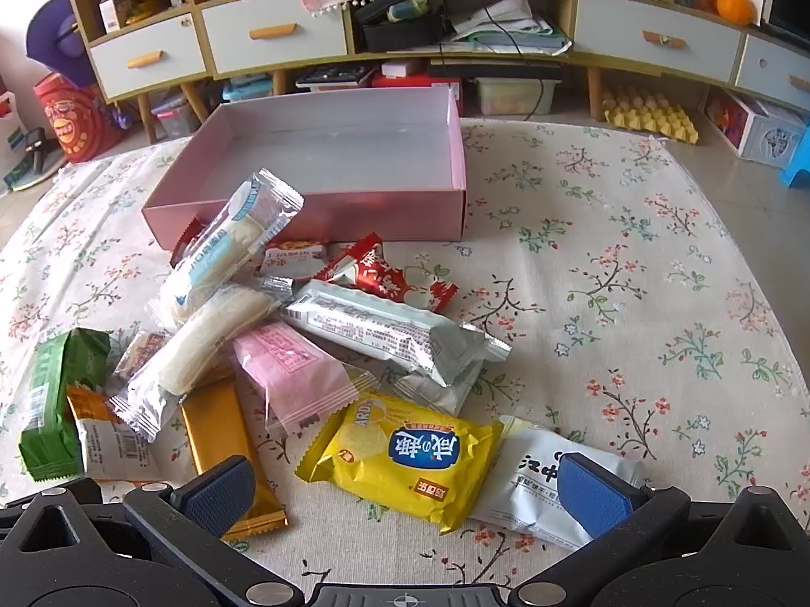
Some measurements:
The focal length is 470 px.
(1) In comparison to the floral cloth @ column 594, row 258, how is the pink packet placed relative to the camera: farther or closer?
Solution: closer
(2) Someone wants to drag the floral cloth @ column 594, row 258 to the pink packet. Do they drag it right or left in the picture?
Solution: left
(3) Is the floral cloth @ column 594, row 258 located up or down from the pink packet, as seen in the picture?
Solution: up
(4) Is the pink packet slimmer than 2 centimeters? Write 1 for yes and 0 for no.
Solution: 0
